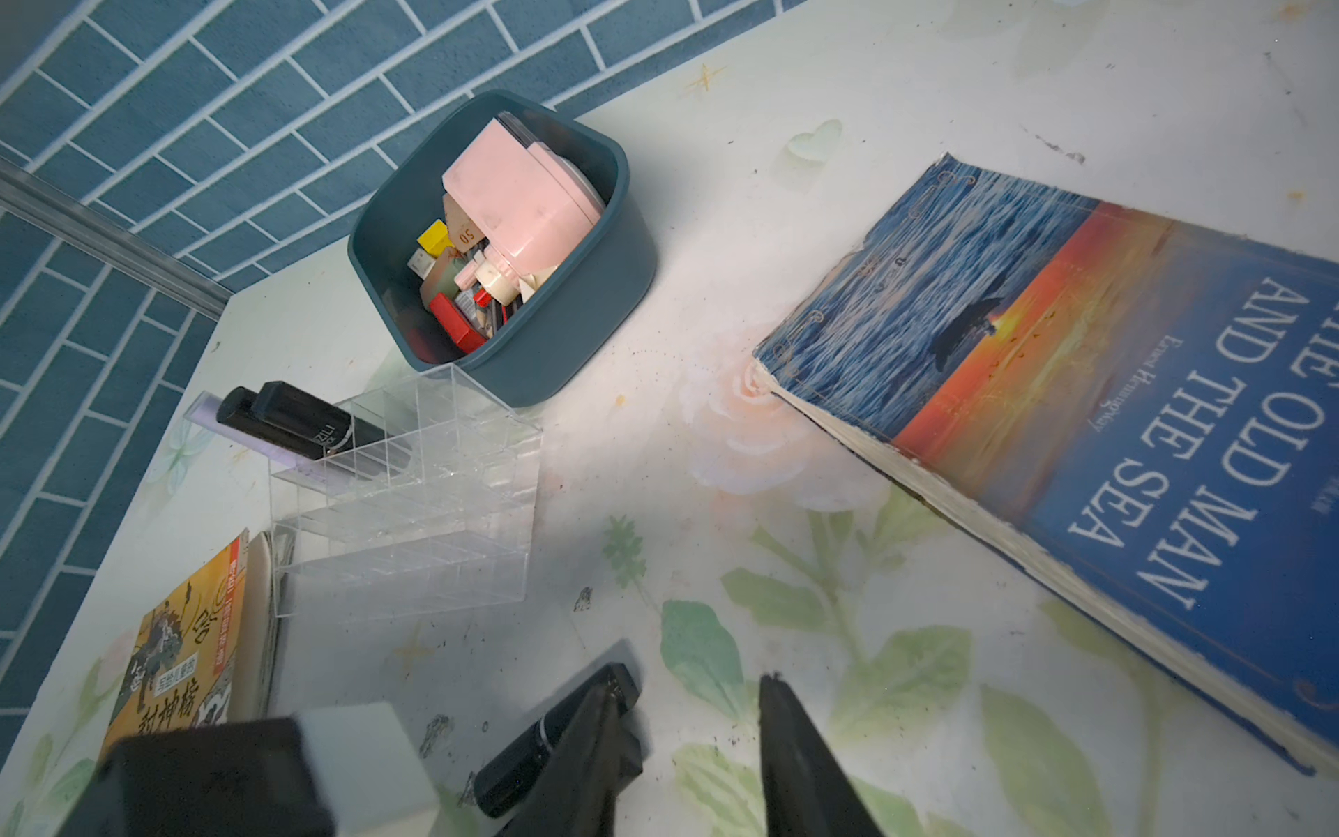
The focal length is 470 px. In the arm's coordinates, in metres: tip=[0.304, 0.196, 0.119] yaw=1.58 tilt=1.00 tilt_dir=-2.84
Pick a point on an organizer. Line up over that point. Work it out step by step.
Organizer: pixel (392, 562)
Where the gripper would land: (794, 701)
Error right in the image ≈ -0.245 m
Error up in the image ≈ 0.070 m
Image right, in the arm's axes = (cos(yaw), sin(yaw)) = (cos(1.58), sin(1.58)) = (-0.009, 1.000)
Image up, in the arm's axes = (-sin(yaw), cos(yaw)) = (-1.000, -0.009)
Move = error right * image right + error up * image up = -0.245 * (-0.009, 1.000) + 0.070 * (-1.000, -0.009) = (-0.068, -0.246) m
Goal = tip + move = (0.304, 0.196) + (-0.068, -0.246) = (0.236, -0.050) m
Distance to move = sqrt((-0.068)^2 + (-0.246)^2) = 0.255 m
Lined up before moving (within 0.02 m)? 0.255 >= 0.02, so no
